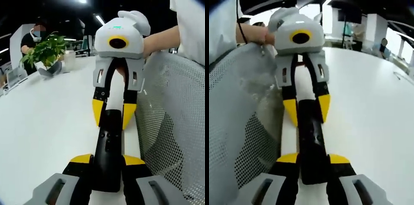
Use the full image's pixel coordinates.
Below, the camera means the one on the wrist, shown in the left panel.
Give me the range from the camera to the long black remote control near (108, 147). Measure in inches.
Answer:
About 4.4 in.
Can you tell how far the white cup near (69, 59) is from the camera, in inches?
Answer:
About 20.3 in.
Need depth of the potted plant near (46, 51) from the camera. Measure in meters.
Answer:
Roughly 0.438 m from the viewpoint.
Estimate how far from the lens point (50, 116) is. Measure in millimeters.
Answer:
Point (50, 116) sits about 205 mm away.
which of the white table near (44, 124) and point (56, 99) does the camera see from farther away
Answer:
Point (56, 99) is the farther one.
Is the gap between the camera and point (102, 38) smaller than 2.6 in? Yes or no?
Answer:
No.
